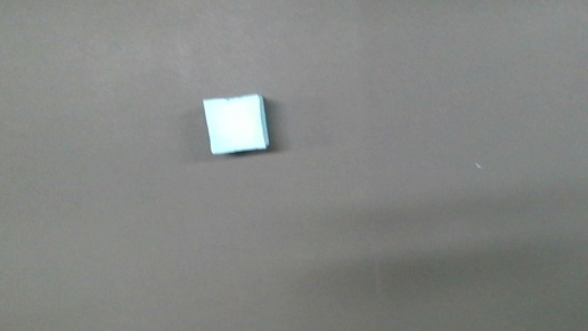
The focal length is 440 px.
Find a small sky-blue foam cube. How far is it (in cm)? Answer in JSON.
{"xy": [235, 119], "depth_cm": 48.9}
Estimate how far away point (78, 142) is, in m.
0.548
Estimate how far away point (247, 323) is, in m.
0.601
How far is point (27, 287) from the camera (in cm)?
59.2
